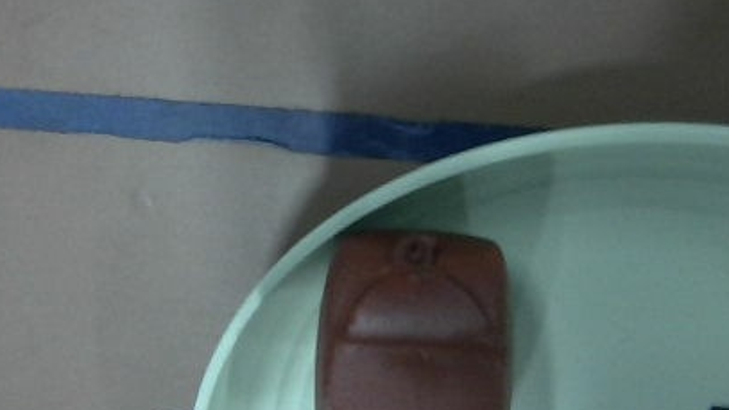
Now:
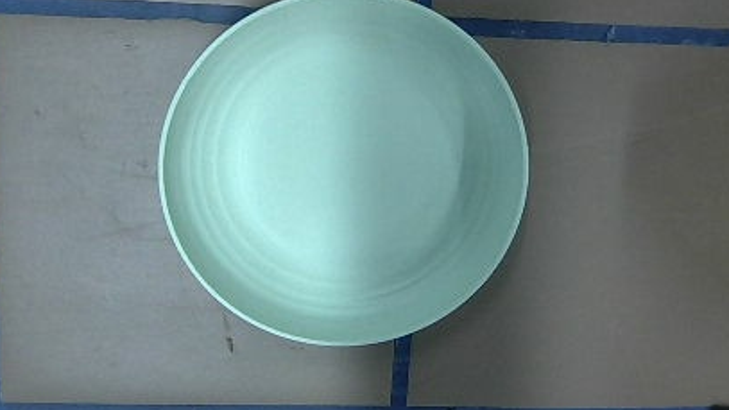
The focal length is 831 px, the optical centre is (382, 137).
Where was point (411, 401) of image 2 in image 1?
out of view
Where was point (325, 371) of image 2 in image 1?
out of view
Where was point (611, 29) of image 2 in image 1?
out of view
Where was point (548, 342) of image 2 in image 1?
out of view
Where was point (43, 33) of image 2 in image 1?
out of view
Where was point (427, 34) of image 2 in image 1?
out of view
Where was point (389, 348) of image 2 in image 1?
out of view
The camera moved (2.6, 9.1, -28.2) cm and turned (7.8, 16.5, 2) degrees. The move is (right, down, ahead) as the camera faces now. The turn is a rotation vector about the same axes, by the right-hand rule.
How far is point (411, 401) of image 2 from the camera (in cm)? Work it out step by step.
In image 1: out of view, so can't triangulate
Depth ≈ 51.1 cm
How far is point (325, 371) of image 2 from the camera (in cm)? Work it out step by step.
In image 1: out of view, so can't triangulate
Depth ≈ 50.2 cm
